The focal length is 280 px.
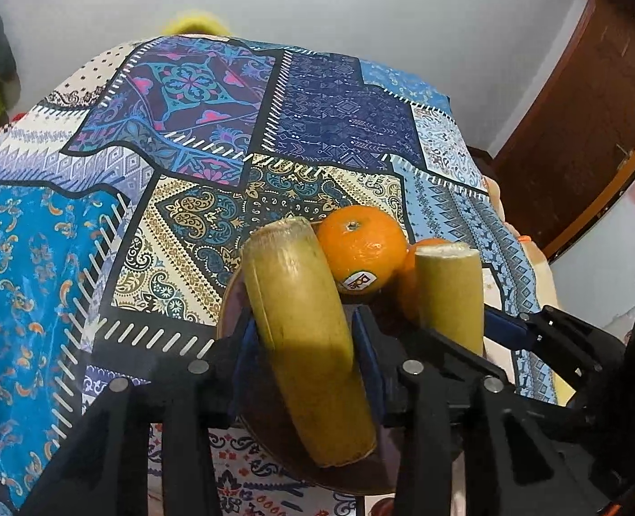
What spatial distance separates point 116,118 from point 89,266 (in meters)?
0.152

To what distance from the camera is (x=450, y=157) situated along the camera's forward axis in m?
0.355

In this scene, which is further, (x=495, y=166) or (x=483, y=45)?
(x=495, y=166)

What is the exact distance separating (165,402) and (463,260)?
0.430 feet

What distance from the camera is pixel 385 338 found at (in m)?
0.095

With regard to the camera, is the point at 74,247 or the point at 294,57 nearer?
the point at 74,247

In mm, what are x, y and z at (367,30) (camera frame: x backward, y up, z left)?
(-889, 980, -228)

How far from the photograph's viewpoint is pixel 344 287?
0.167m

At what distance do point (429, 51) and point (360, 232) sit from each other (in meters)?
1.424

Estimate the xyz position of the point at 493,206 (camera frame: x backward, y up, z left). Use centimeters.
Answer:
(-35.2, 7.4, -26.5)

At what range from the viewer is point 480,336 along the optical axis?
0.124m

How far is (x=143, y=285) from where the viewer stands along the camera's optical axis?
0.495 feet

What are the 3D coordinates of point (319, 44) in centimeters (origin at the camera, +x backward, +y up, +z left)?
(-92.1, 89.8, -1.9)

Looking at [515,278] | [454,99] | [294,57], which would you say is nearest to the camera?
[515,278]

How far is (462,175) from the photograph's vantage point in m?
0.350

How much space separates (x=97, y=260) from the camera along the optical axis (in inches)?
5.36

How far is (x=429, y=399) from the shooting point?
6.4 cm

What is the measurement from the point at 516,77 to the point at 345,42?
1.267 metres

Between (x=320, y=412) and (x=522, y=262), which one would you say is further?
(x=522, y=262)

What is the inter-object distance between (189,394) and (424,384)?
0.215 feet

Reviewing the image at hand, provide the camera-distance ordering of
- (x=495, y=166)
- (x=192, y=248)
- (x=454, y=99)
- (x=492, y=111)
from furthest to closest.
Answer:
(x=495, y=166) → (x=492, y=111) → (x=454, y=99) → (x=192, y=248)

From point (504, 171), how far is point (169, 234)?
2.236m

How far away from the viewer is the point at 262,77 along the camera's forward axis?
30.6cm
